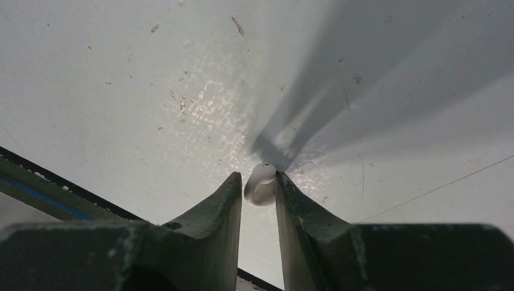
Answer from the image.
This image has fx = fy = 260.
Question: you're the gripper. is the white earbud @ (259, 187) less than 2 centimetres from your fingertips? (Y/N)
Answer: Y.

